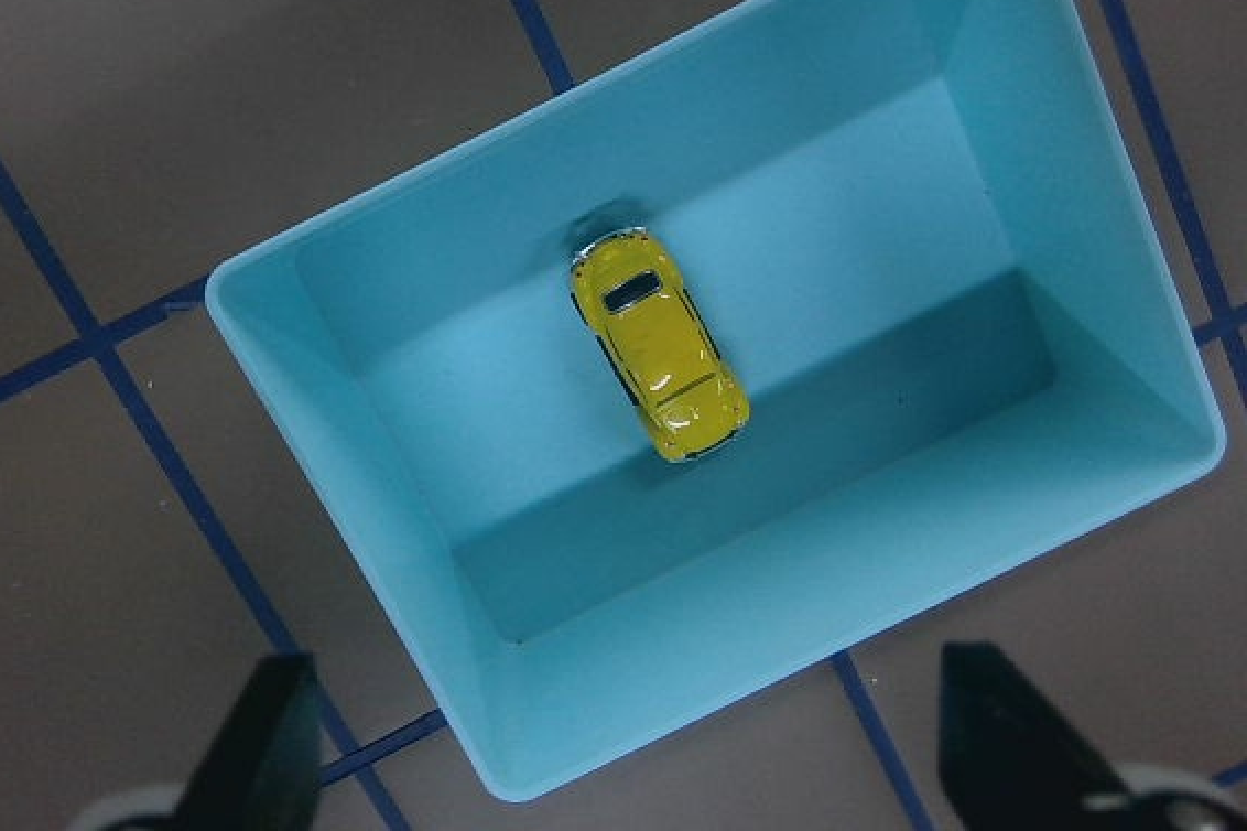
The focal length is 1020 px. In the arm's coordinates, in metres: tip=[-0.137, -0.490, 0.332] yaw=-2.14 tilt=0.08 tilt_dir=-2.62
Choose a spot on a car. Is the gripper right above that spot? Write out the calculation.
Car: at (633, 300)
Where the gripper would land: (528, 337)
Offset right in the image ≈ 0.044 m
Offset up in the image ≈ 0.022 m
Image right, in the arm's axes = (cos(yaw), sin(yaw)) = (cos(-2.14), sin(-2.14)) = (-0.539, -0.842)
Image up, in the arm's axes = (-sin(yaw), cos(yaw)) = (0.842, -0.539)
Move = offset right × image right + offset up × image up = 0.044 × (-0.539, -0.842) + 0.022 × (0.842, -0.539) = (-0.005, -0.049) m
Goal = tip + move = (-0.137, -0.490) + (-0.005, -0.049) = (-0.142, -0.539) m
Length of the move = √((-0.005)² + (-0.049)²) = 0.049 m
Lined up (within 0.02 m)? 0.049 ≥ 0.02, so no
